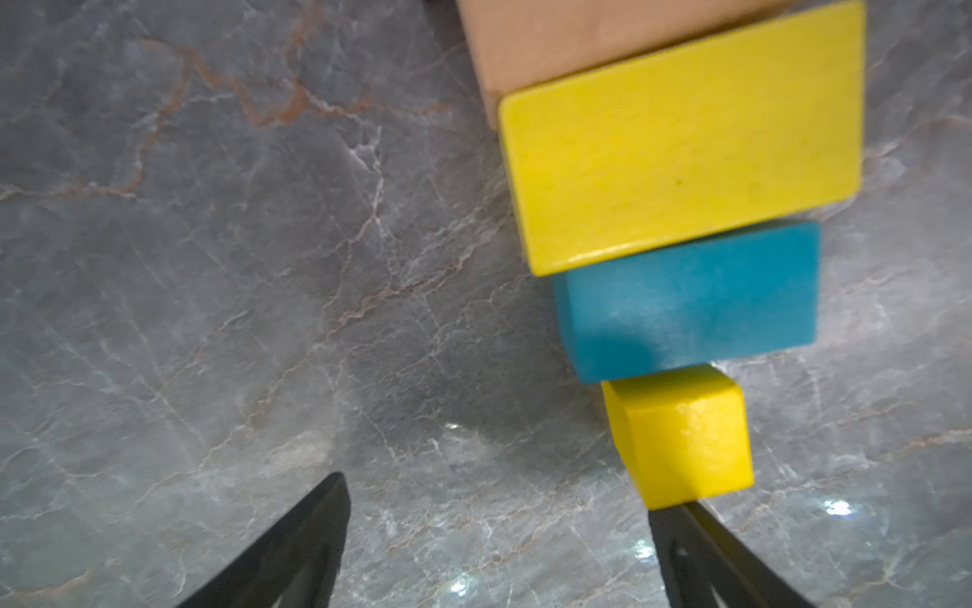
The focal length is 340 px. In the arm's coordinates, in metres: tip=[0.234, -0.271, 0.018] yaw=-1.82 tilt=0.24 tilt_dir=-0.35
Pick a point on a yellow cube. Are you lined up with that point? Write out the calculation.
Yellow cube: pixel (700, 155)
Where the gripper would land: (494, 467)
Offset right in the picture ≈ 0.034 m
Offset up in the picture ≈ 0.080 m
Picture right, in the arm's axes = (cos(yaw), sin(yaw)) = (cos(-1.82), sin(-1.82)) = (-0.247, -0.969)
Picture up, in the arm's axes = (-sin(yaw), cos(yaw)) = (0.969, -0.247)
Move = offset right · picture right + offset up · picture up = 0.034 · (-0.247, -0.969) + 0.080 · (0.969, -0.247) = (0.069, -0.053) m
Target = tip + move = (0.234, -0.271) + (0.069, -0.053) = (0.303, -0.324) m
Distance to move = √(0.069² + (-0.053)²) = 0.087 m
Lined up (within 0.02 m)? 0.087 ≥ 0.02, so no
